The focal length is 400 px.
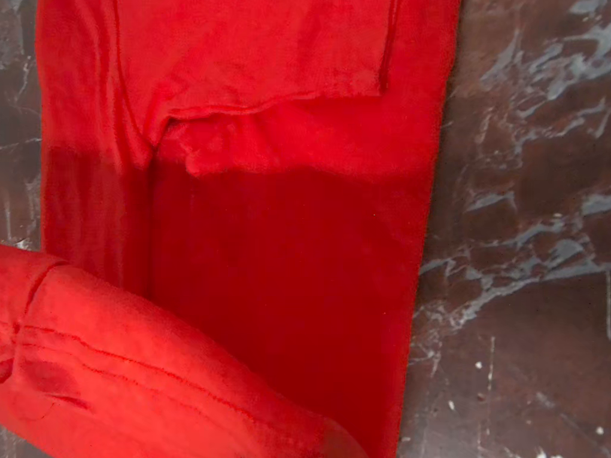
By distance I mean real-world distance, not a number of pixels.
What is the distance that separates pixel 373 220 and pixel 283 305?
0.055m

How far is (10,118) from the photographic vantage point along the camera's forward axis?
29.7cm

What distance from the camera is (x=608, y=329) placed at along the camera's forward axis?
14.5 centimetres

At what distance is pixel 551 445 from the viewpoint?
14.8 cm

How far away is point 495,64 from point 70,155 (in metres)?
0.233

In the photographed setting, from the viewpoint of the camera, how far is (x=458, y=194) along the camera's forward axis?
168mm

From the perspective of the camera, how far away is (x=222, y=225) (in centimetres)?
20.4

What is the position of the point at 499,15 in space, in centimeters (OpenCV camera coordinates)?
(7.4, -7.6, 16.7)

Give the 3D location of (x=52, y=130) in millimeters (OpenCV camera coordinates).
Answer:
(-161, -58, 247)

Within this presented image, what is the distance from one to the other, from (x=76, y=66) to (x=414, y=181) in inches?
8.41

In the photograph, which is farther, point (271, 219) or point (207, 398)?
point (271, 219)

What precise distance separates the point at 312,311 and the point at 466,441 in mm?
77

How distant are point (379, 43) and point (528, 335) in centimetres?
12.0

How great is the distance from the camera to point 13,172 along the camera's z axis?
29.1 centimetres

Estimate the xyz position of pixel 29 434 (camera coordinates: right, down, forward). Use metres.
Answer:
(-0.129, 0.090, 0.173)

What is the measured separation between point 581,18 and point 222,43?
15.2 centimetres

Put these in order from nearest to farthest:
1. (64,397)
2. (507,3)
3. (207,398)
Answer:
(207,398), (64,397), (507,3)

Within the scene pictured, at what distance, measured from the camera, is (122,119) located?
0.232 m

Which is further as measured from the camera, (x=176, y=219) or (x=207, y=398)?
(x=176, y=219)

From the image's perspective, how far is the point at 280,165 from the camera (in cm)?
19.2

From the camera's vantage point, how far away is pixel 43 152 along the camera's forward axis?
25.1cm

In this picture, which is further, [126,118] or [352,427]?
[126,118]

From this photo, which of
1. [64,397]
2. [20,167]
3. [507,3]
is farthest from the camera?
[20,167]
